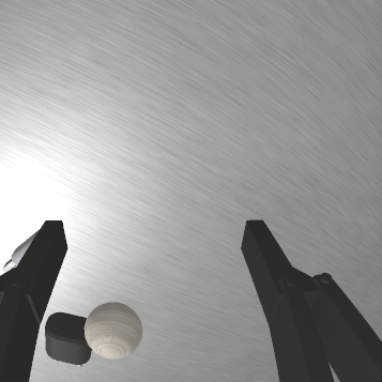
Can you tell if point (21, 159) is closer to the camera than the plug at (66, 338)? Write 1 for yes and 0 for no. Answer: 1
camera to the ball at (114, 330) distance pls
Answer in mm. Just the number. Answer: 148
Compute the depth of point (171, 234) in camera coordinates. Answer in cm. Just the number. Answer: 15.9
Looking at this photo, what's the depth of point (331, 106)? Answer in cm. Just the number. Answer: 13.7
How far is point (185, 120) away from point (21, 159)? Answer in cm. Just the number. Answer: 8.5
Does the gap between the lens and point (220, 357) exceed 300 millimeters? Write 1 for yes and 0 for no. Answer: 0
